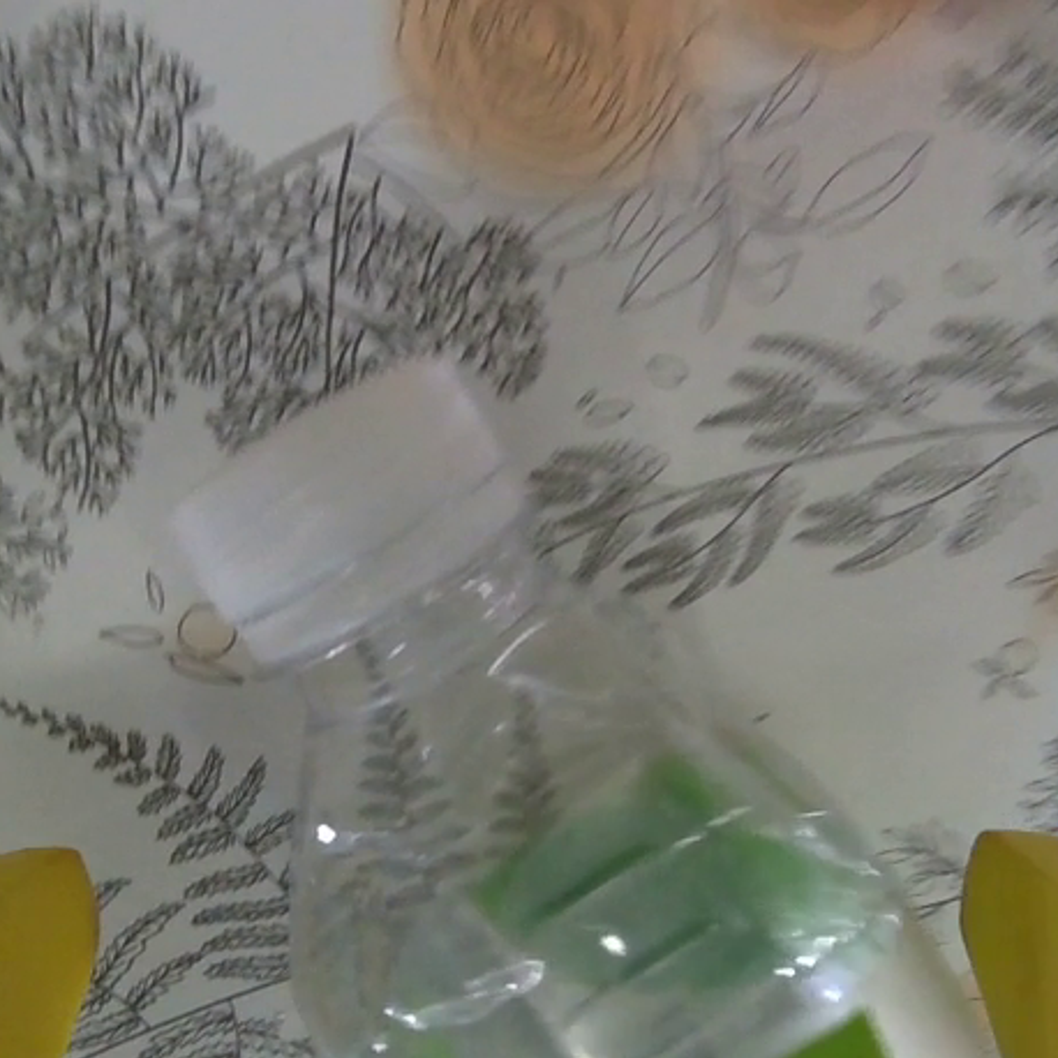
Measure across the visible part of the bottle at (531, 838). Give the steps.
True size: about 7.1 cm
Edge pixels: (293, 992), (710, 723)
Size in pixels = sqrt((710 - 293)^2 + (992 - 723)^2) = 496 px
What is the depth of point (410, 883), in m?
0.123
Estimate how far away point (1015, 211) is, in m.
0.130
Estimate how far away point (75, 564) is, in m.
0.117
